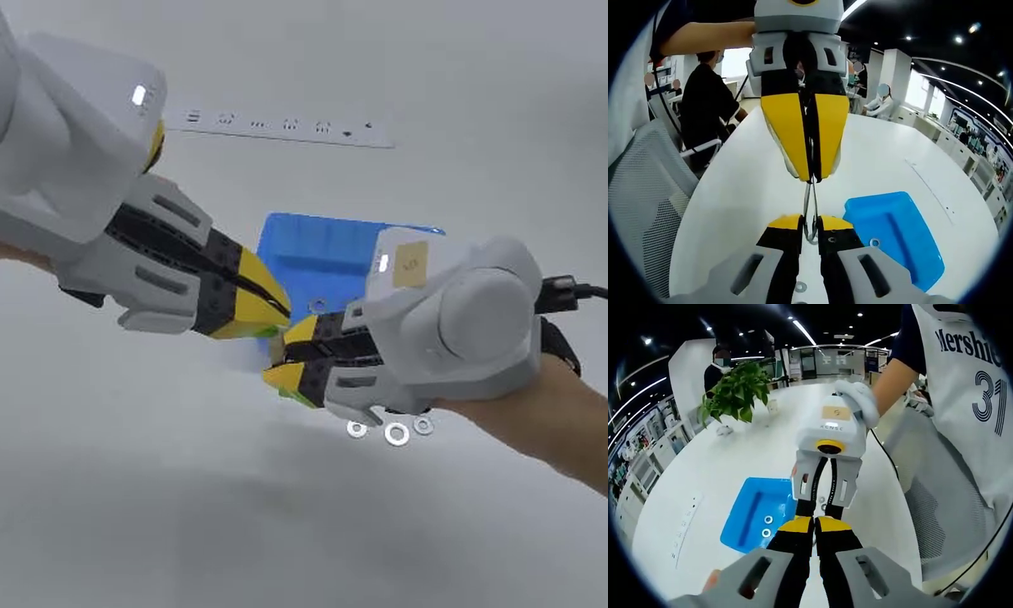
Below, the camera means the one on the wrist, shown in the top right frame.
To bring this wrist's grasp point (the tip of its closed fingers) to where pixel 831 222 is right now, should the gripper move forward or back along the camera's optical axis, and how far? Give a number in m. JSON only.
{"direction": "back", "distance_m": 0.037}

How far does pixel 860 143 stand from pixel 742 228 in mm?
401

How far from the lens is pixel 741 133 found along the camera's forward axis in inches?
14.79

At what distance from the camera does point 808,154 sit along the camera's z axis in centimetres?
6.8

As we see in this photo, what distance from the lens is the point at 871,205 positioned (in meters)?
0.174

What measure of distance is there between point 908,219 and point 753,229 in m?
0.238

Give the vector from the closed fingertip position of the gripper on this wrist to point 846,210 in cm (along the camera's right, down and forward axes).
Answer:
(3.9, 0.7, 2.8)

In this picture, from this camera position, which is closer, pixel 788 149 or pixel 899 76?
pixel 788 149

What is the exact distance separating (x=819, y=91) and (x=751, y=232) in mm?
185

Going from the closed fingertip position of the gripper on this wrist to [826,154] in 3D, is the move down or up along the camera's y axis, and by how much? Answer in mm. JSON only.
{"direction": "up", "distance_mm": 62}

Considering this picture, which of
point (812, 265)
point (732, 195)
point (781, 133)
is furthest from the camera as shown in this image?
point (732, 195)

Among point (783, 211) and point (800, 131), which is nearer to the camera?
point (800, 131)

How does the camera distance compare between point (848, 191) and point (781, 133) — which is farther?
point (848, 191)

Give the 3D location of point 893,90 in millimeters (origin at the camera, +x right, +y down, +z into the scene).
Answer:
(2466, -1949, 3126)

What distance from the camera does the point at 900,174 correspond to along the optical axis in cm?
30.5

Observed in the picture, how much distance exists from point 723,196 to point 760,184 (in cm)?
7.4

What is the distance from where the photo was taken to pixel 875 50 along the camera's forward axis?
3.161 meters

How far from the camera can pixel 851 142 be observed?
1.377ft

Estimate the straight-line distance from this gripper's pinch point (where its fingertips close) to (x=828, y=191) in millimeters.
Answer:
116

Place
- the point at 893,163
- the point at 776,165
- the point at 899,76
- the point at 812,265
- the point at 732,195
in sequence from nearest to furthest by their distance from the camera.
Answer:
the point at 812,265
the point at 732,195
the point at 776,165
the point at 893,163
the point at 899,76

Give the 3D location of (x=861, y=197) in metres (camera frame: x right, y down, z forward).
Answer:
(0.067, 0.057, 0.164)

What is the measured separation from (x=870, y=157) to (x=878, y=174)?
0.075 meters

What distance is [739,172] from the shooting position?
240 mm

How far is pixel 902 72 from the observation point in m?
2.793

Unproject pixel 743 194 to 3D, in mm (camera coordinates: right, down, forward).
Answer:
(-115, 67, 200)

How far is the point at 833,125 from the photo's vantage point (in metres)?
0.069

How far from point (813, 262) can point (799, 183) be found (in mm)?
144
